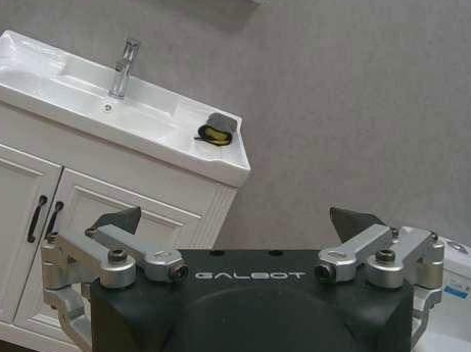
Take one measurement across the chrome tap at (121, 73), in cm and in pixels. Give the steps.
Actual span ≈ 18.8 cm
Opposite edges: (114, 97), (132, 38)
Span in the image = sqrt((132 - 114)^2 + (97 - 38)^2) = 62 px
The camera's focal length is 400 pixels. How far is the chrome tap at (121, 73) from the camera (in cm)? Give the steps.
Depth = focal length * actual span / span in the image = 400 * 18.8 / 62 = 121.3 cm
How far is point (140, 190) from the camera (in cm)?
85.5
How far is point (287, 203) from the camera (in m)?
1.369
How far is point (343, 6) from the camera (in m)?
1.212
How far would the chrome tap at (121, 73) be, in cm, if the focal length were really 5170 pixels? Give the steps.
Depth = focal length * actual span / span in the image = 5170 * 18.8 / 62 = 1567.7 cm
